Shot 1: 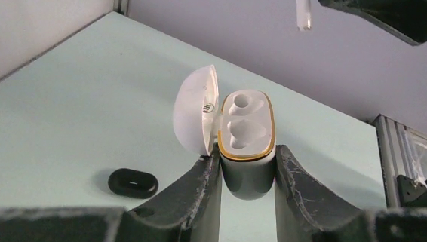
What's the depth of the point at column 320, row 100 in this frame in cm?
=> It's 84.7 cm away.
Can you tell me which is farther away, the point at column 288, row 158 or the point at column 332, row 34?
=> The point at column 332, row 34 is more distant.
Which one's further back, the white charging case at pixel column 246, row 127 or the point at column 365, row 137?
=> The point at column 365, row 137 is the farther one.
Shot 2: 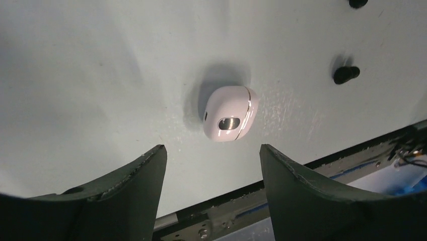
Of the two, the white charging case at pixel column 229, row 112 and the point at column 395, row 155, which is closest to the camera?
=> It's the white charging case at pixel column 229, row 112.
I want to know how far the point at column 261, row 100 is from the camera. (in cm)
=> Roughly 21.2 cm.
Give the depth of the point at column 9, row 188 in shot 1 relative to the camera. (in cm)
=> About 44.1 cm.
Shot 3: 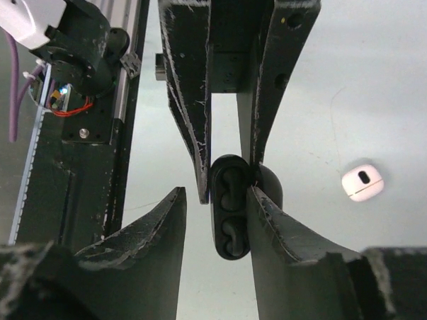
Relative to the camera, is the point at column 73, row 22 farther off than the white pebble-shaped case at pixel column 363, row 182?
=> no
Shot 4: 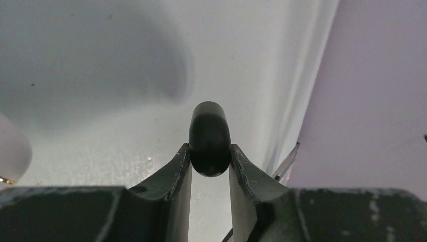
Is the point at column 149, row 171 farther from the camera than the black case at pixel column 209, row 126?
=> yes
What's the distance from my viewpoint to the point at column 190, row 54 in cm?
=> 16.7 cm or so.
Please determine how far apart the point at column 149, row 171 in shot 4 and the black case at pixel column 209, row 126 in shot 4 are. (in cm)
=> Looks like 7.9 cm.
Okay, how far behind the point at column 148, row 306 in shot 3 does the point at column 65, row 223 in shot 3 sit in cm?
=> About 35.5 cm further away.
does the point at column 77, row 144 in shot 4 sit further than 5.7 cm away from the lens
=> yes
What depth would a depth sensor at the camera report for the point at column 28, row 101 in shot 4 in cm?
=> Its depth is about 9.2 cm.
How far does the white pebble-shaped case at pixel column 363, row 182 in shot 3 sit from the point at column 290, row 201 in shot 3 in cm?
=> approx 10.2 cm
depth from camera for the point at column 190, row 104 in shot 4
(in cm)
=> 18.8 cm.
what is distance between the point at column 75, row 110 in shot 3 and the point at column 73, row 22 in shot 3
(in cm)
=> Around 14.7 cm.
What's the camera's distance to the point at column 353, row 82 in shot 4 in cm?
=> It's roughly 65.0 cm from the lens.
